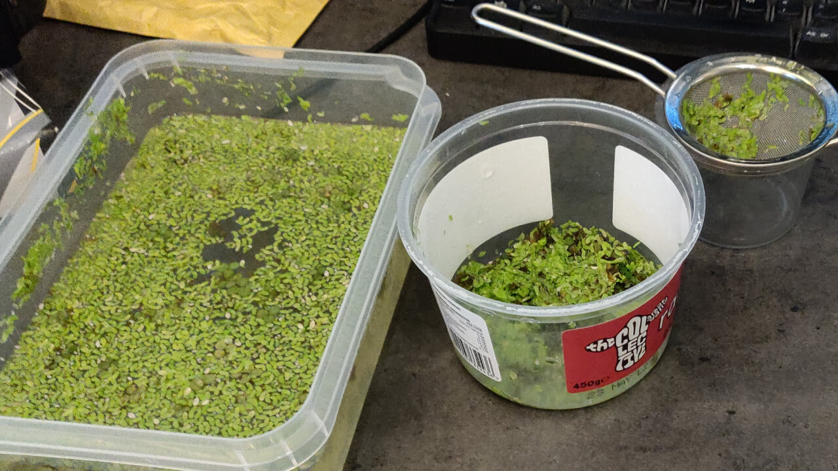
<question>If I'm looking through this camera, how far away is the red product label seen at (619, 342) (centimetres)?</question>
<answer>42.2</answer>
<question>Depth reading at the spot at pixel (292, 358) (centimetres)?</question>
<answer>48.0</answer>
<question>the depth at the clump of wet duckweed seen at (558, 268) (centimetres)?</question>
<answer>46.8</answer>
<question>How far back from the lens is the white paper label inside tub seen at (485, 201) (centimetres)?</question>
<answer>48.3</answer>
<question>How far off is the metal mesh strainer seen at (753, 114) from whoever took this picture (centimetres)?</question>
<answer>48.7</answer>
